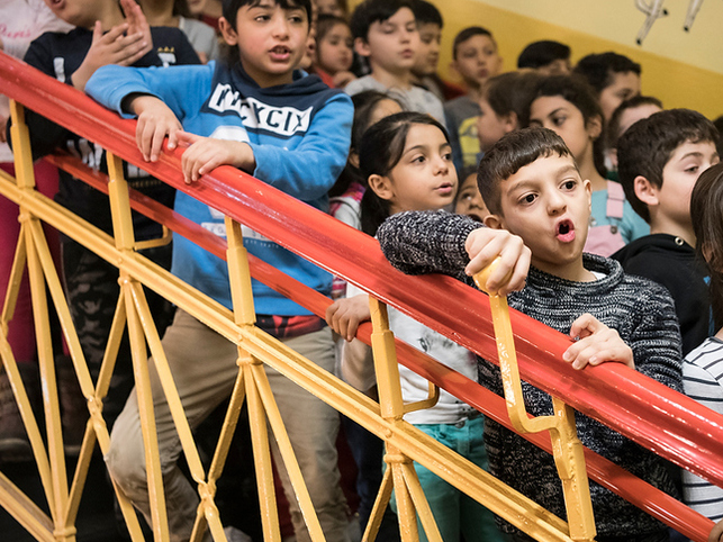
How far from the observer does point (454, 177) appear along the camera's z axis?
7.99 ft

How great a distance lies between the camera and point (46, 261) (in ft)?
6.79

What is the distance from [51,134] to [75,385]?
0.77m

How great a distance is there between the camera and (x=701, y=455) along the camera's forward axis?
1.13 metres

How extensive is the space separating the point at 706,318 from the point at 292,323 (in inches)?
39.6

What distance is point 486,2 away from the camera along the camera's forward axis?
15.9 feet

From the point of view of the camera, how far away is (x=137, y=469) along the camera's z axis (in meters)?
2.06

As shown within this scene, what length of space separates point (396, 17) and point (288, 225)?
275 cm

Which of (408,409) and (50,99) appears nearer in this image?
(408,409)

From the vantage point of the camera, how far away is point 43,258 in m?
2.07

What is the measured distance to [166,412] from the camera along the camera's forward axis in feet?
7.20

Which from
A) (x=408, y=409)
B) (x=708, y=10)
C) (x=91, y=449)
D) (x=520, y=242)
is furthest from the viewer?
(x=708, y=10)

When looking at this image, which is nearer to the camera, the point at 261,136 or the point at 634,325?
the point at 634,325

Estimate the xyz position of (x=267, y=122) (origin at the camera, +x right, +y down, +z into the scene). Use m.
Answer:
(-0.24, -0.38, 2.28)

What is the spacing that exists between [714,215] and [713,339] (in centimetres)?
25

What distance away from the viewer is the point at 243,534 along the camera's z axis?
93.6 inches

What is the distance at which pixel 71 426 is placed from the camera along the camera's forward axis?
2.63m

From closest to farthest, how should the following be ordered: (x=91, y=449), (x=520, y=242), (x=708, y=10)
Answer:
(x=520, y=242)
(x=91, y=449)
(x=708, y=10)

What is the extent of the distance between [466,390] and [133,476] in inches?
38.2

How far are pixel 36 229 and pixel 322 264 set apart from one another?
0.88 m

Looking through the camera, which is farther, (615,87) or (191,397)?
(615,87)

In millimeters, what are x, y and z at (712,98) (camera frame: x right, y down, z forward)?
(1677, -827, 4093)

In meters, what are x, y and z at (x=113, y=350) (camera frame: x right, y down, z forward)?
(-0.54, 0.17, 1.97)
